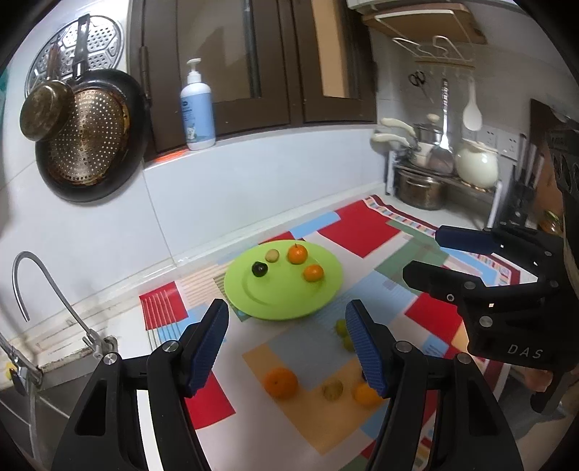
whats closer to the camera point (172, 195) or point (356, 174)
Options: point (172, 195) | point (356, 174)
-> point (172, 195)
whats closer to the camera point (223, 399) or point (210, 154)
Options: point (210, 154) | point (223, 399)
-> point (223, 399)
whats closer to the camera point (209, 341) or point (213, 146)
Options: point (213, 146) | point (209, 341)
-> point (209, 341)
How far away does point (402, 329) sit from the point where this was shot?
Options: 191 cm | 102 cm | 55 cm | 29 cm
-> 29 cm
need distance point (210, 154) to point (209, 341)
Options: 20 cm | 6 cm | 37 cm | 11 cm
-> 37 cm
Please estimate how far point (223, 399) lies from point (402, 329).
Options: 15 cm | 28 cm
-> 28 cm
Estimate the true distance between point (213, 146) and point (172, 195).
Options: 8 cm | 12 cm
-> 12 cm
